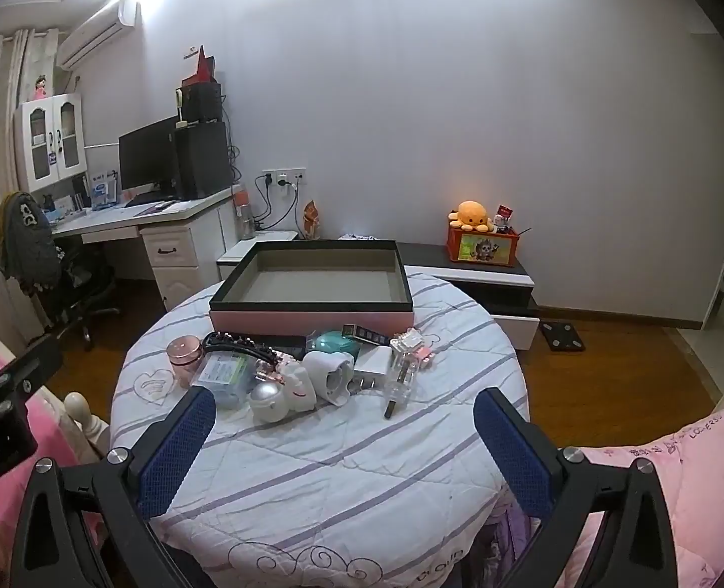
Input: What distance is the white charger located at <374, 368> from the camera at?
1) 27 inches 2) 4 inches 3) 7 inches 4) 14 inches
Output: 4
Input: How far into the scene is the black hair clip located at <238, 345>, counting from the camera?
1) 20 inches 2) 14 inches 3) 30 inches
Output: 2
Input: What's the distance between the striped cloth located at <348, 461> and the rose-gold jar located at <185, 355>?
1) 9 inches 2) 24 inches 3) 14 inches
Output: 1
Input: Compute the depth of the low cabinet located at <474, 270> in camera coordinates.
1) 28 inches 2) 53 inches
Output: 2
